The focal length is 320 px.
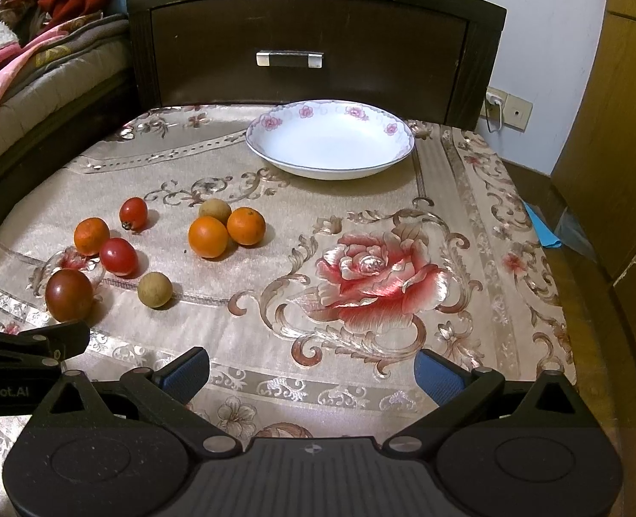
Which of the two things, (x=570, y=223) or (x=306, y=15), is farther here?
(x=570, y=223)

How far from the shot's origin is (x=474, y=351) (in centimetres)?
18.2

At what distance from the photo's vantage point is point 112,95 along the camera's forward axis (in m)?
0.386

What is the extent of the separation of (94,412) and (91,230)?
0.223m

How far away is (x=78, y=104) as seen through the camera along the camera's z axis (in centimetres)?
32.3

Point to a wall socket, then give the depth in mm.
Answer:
(508, 107), 663 mm

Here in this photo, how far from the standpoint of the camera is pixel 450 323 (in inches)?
7.78

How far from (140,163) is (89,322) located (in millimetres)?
221

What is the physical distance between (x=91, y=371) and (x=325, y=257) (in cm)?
19.1

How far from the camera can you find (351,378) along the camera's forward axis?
175 millimetres

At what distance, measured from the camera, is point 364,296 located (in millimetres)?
214

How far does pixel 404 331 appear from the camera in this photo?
0.640 feet

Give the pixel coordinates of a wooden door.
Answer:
[613,122]

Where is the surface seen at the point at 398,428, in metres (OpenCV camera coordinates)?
(0.045, 0.093, 0.153)

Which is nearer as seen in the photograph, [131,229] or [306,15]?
[131,229]

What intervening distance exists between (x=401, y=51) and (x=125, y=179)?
14.74 inches

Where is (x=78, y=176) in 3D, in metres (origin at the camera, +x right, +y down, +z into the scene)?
(-0.300, -0.107, 0.305)

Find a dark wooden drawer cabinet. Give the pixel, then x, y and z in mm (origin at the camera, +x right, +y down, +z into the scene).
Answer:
(313, 50), at (-5, -278, 356)

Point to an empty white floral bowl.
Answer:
(313, 169)

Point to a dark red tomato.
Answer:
(69, 294)

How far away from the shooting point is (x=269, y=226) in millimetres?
262

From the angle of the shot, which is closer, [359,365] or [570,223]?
[359,365]
